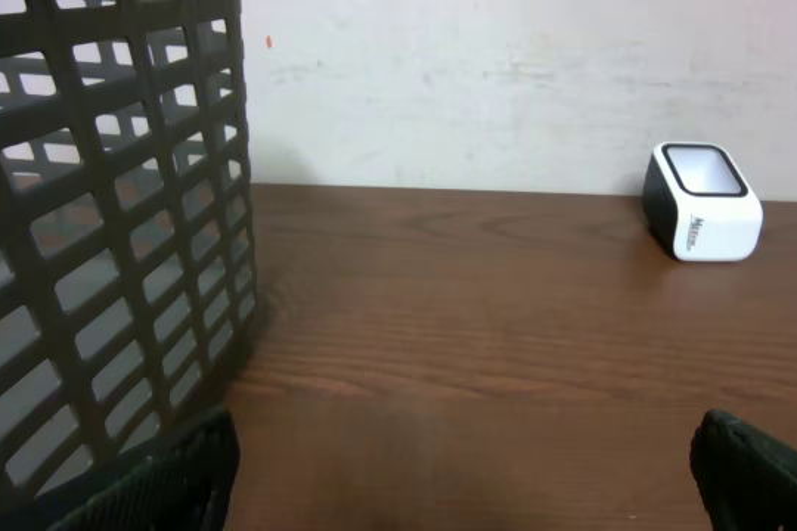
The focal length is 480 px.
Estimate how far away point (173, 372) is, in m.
0.244
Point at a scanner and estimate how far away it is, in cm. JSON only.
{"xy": [701, 199], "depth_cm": 44.4}
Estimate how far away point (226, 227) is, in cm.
27.4
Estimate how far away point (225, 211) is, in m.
0.270
